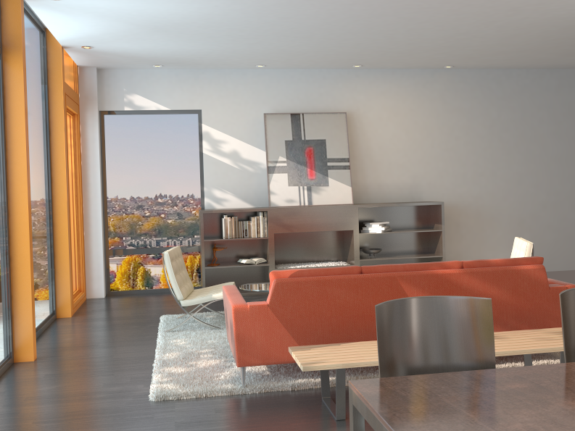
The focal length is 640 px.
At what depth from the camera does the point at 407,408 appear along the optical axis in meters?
2.07

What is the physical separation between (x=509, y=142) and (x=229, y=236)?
15.1 feet

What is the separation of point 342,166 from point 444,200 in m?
1.74

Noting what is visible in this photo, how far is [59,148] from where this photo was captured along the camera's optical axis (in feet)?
24.2

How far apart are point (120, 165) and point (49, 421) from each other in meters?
5.36

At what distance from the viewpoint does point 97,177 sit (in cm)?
873

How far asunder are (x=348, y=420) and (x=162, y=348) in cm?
229

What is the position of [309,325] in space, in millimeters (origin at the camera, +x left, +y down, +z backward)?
(-157, 769, -4514)

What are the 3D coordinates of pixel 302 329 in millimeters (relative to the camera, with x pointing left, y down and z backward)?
(-106, 799, -4515)

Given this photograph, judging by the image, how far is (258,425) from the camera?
12.8ft

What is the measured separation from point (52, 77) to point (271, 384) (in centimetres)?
470

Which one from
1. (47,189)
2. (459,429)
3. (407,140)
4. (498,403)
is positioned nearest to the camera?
(459,429)

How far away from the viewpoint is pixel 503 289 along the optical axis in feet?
15.5

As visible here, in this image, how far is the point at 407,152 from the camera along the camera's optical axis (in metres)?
9.60

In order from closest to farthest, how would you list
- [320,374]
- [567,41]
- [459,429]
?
[459,429] < [320,374] < [567,41]

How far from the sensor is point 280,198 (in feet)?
29.4

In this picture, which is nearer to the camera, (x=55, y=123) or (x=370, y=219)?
(x=55, y=123)

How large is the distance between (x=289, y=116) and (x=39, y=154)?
11.7 ft

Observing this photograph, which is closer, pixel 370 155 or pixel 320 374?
pixel 320 374

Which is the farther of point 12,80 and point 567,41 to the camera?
point 567,41

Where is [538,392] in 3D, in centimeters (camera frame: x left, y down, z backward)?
(-84, 59, -218)

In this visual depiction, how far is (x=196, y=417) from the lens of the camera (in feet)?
13.4

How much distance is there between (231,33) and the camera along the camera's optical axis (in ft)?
23.1
